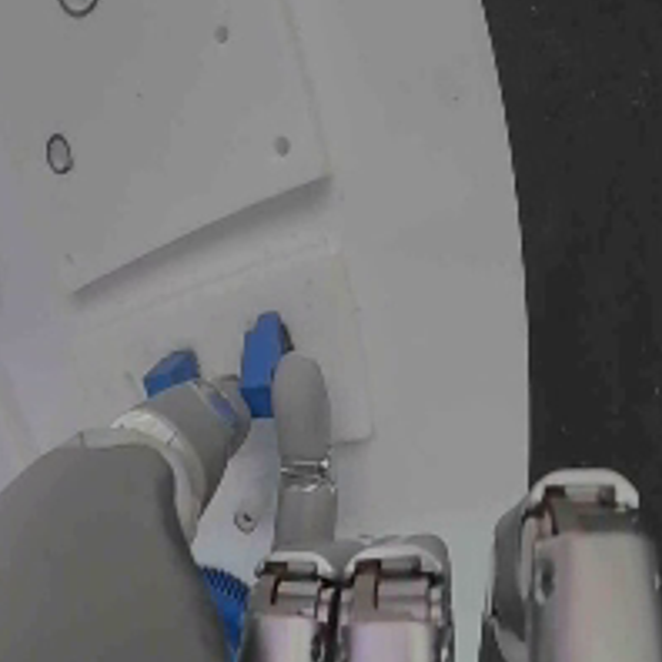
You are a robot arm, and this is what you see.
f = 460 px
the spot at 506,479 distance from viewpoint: 5.7 in.
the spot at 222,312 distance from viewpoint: 5.6 in.
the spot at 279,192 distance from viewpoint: 5.1 in.
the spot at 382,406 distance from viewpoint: 5.8 in.
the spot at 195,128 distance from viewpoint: 5.0 in.
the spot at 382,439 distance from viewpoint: 6.0 in.
